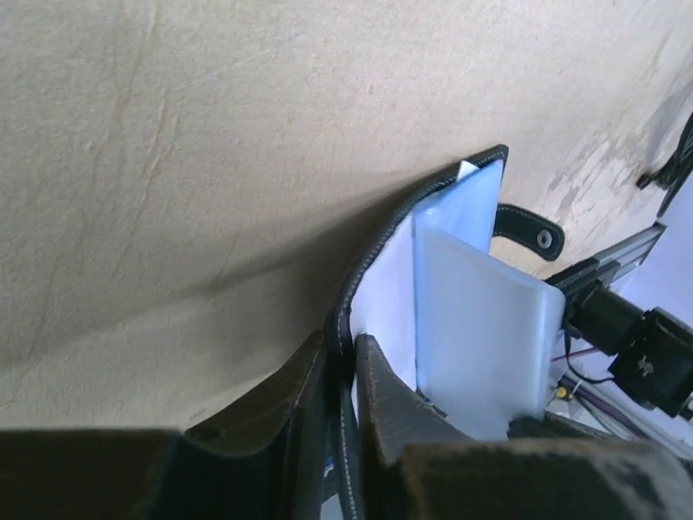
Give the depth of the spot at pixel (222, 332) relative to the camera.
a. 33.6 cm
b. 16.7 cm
b.

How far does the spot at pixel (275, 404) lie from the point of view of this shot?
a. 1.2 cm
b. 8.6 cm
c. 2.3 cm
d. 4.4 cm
b.

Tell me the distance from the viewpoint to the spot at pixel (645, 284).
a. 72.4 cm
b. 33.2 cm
a.

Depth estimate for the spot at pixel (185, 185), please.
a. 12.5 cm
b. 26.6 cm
a.

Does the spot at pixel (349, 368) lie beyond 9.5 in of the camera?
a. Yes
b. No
b.

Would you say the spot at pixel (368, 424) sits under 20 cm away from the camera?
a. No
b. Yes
b.

